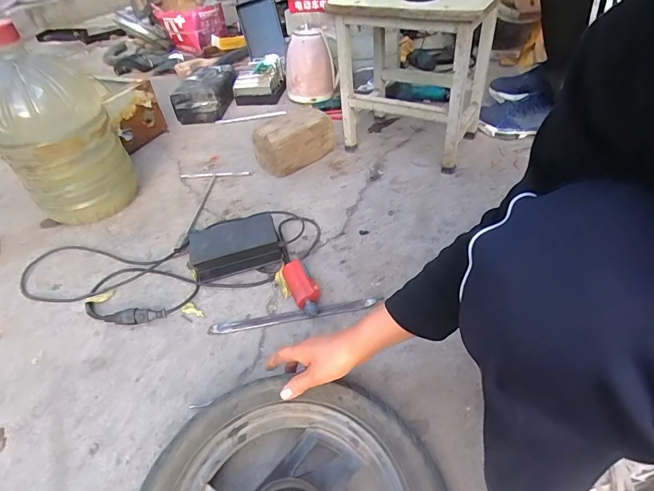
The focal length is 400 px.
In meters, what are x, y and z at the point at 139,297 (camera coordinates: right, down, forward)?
(-0.349, 0.097, 0.739)

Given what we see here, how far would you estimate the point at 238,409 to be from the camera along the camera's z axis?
513mm

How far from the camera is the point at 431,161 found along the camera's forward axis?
993mm

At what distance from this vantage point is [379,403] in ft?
1.668

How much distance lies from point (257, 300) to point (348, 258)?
195mm

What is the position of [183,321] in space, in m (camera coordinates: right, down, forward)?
(-0.251, 0.133, 0.698)

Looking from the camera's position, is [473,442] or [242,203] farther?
[242,203]

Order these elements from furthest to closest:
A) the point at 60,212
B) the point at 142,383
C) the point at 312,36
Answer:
the point at 312,36 → the point at 60,212 → the point at 142,383

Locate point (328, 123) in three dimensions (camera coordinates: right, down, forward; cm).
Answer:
(0.4, -30.9, 100.6)

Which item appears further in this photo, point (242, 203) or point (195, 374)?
point (242, 203)

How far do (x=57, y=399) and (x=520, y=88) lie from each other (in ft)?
4.043

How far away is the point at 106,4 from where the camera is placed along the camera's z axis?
2.056 m

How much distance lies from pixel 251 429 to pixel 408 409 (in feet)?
0.722

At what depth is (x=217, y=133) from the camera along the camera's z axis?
3.870 feet

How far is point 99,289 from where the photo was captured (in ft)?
2.471

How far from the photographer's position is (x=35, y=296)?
758mm

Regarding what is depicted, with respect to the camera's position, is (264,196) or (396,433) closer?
(396,433)

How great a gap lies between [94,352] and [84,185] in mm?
372

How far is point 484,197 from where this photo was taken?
34.25 inches

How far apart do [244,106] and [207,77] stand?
137mm

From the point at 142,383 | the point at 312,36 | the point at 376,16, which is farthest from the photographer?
the point at 312,36

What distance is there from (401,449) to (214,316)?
38.7cm

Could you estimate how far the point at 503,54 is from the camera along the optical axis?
137.1cm
